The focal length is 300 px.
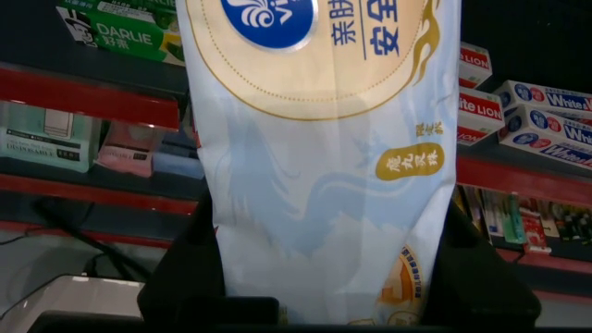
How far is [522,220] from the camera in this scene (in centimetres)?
86.1

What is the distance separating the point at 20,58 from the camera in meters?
0.31

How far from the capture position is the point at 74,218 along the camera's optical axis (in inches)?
40.51

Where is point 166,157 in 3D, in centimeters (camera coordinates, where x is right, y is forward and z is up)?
(-28.7, 70.1, 2.6)

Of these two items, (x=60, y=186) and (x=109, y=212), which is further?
(x=109, y=212)

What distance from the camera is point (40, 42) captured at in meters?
0.32

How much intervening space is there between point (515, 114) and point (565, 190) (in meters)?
0.14

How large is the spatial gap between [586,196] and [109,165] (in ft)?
2.83

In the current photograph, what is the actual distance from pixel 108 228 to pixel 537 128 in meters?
1.18

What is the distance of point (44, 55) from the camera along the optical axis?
31.5 cm

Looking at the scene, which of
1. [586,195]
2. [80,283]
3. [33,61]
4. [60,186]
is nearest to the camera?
[33,61]

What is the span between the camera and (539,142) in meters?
0.38

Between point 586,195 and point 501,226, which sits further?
point 501,226

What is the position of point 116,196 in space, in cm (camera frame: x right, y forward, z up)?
(-39.9, 69.8, -6.2)

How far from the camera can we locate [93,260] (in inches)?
41.32

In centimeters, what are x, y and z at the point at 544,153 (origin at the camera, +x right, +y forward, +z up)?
(33.1, 39.2, 2.2)

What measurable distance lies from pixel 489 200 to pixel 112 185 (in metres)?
0.99

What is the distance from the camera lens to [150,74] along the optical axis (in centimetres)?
32.5

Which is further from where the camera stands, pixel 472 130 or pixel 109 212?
pixel 109 212

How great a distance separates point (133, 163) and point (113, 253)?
0.56m

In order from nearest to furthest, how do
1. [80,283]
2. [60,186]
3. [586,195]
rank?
[586,195], [60,186], [80,283]

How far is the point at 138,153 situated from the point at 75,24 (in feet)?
1.41

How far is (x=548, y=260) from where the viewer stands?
2.830 ft
